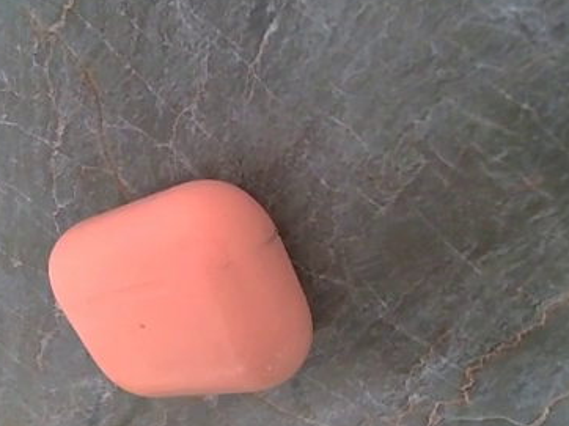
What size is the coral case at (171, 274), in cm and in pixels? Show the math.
Actual span ≈ 4.3 cm
Edge pixels: (142, 198), (217, 393)
Span in the image = √((217 − 142)² + (393 − 198)²) = 209 px
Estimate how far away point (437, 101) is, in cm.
9.6
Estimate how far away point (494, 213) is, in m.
0.10
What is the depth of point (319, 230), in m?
0.12
